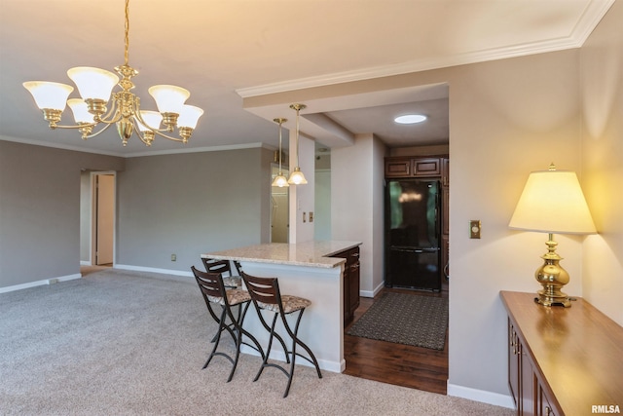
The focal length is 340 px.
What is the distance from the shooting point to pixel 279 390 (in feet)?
7.93

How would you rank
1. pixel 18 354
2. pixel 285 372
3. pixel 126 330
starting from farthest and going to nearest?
1. pixel 126 330
2. pixel 18 354
3. pixel 285 372

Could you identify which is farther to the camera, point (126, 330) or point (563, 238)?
point (126, 330)

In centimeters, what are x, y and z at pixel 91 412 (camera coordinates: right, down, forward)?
(-139, 129, 214)

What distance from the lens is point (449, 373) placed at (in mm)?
2363

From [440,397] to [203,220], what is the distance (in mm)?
4969

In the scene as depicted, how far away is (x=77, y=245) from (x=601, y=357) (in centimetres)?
716

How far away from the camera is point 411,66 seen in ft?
8.00

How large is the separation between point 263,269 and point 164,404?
48.2 inches

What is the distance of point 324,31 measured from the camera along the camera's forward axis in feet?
6.60

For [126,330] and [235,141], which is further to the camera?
[235,141]

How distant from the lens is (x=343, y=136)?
4.44 m

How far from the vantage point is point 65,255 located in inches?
232

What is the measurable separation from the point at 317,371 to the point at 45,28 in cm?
287

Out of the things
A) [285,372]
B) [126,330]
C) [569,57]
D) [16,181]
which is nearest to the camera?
[569,57]

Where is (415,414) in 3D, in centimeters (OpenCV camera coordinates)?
(65, 130, 213)

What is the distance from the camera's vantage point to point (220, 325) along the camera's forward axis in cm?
278

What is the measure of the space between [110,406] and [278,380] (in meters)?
1.12

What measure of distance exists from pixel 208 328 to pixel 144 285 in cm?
254

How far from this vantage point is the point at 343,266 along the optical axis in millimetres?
2838

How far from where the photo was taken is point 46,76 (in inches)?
106

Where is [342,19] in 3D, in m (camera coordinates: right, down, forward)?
(0.17, -1.04, 1.88)

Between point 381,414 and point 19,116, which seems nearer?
point 381,414
